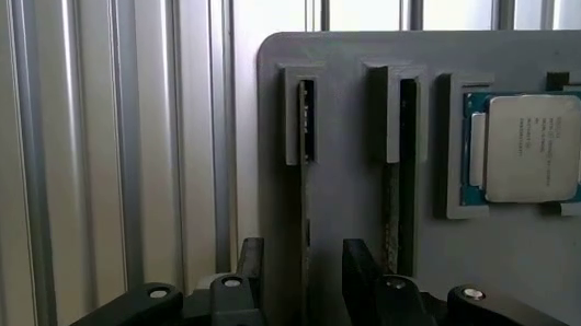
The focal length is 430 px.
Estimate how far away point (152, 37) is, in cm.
17.9
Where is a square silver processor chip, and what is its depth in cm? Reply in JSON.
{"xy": [528, 144], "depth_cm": 16.6}
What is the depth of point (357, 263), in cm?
13.3
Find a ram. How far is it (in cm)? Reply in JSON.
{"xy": [305, 199], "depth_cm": 16.0}
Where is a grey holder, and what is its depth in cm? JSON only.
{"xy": [349, 123], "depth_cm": 17.7}
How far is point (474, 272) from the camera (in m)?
0.186
